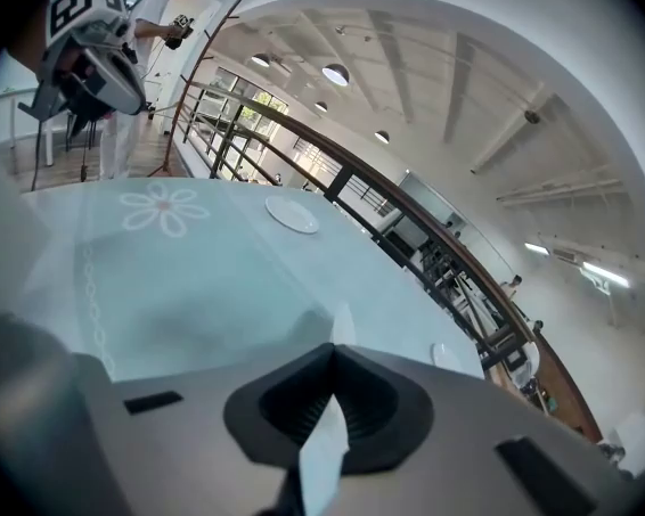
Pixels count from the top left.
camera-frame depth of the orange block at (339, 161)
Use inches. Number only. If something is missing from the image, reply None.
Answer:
None
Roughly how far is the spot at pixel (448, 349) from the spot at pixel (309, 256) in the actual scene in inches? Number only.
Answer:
18.8
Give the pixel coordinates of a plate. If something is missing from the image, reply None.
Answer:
(294, 215)
